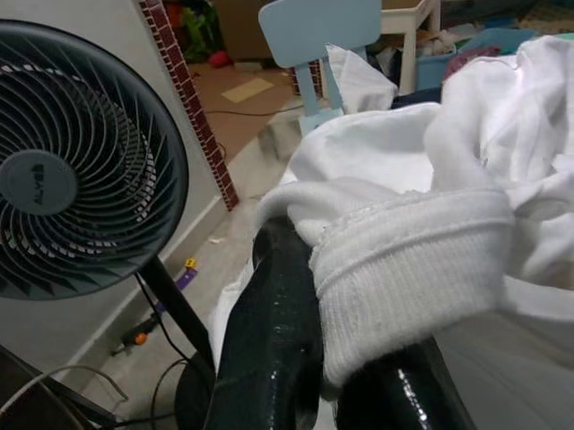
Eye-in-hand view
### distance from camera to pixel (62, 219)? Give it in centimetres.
35.9 cm

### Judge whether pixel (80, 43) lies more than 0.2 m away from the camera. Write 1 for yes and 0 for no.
1

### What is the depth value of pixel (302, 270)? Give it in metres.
0.065 m

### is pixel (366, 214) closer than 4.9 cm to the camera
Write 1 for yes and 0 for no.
0

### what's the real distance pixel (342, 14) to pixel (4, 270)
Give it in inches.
41.1 in

